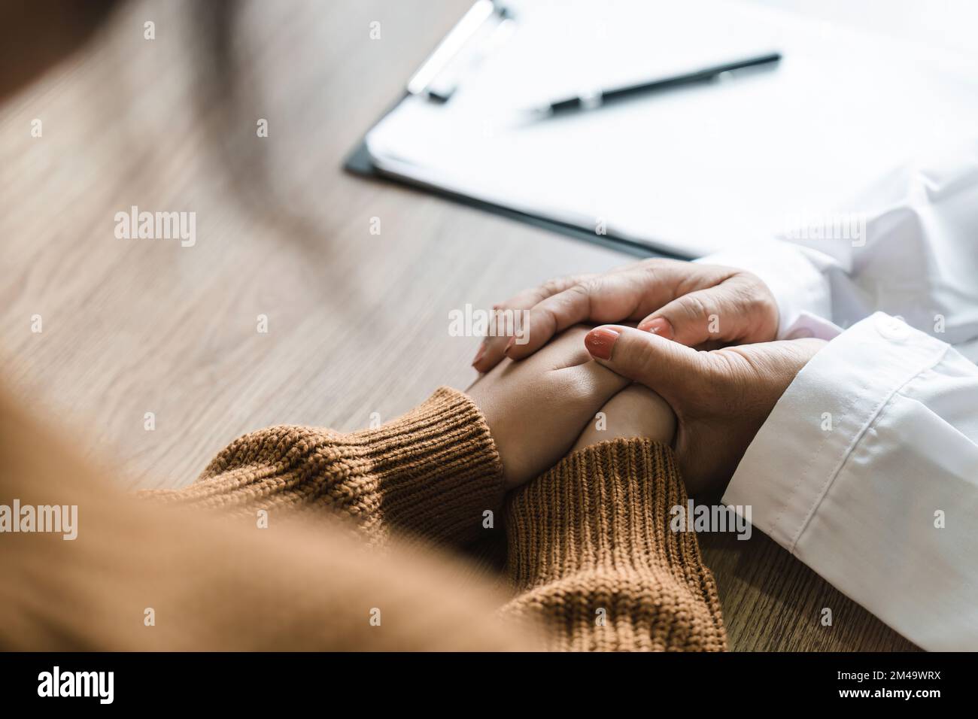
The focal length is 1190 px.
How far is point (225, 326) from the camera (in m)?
0.60
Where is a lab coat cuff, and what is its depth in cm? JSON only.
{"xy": [824, 422], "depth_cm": 49.2}
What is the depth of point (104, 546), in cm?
31.2
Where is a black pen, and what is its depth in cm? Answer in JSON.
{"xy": [654, 86], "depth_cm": 71.1}
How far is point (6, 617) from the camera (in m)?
0.30
